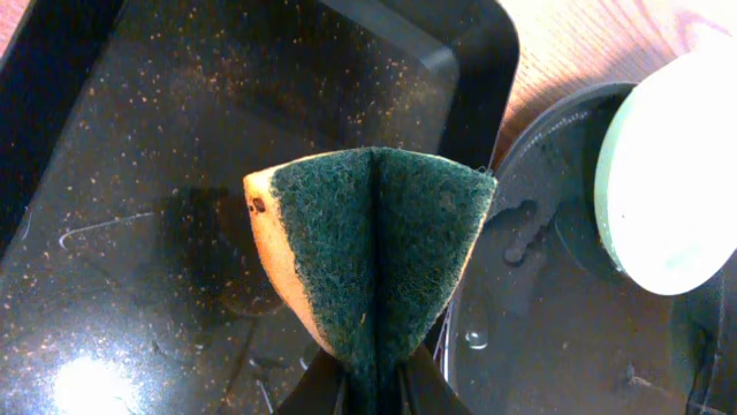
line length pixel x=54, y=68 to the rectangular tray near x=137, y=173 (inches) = 1.8
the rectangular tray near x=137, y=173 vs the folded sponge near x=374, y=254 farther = rectangular tray
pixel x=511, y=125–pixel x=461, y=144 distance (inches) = 2.5
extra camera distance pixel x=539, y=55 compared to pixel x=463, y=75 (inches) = 1.5
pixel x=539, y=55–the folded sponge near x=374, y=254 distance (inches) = 10.0
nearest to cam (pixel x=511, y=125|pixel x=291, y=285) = pixel x=291, y=285
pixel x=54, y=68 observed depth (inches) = 5.4
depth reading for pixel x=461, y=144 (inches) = 8.4
